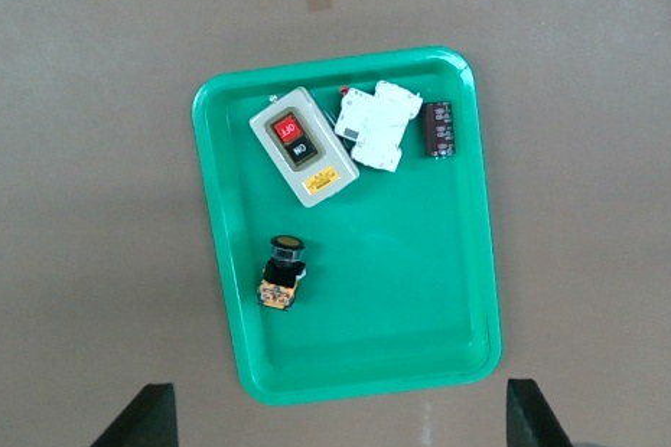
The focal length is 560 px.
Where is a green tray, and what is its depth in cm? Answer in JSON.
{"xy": [396, 312], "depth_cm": 57.6}
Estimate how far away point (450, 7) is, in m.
0.530
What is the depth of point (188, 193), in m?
0.559
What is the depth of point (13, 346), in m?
0.585
